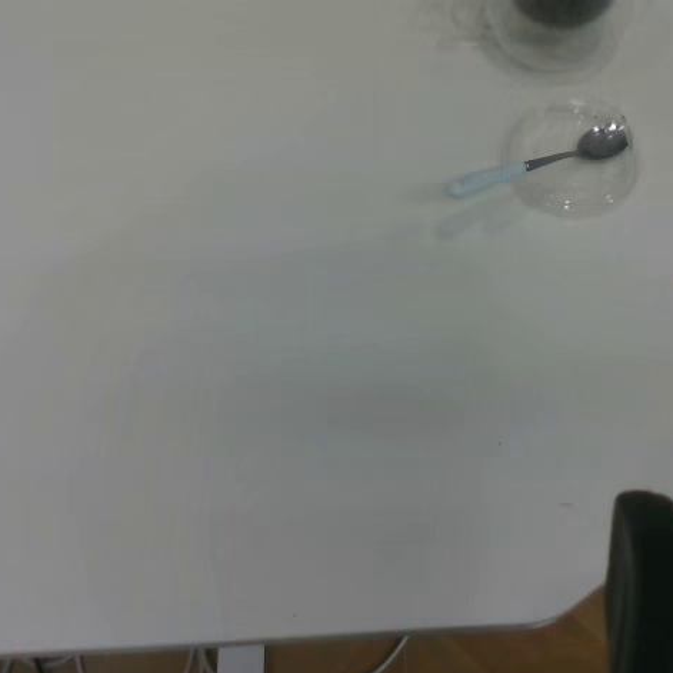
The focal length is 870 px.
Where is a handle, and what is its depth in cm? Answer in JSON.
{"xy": [477, 182], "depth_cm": 54.9}
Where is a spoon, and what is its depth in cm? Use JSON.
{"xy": [600, 143], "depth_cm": 56.3}
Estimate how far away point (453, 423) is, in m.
0.486
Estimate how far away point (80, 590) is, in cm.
44.5
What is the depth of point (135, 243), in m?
0.530
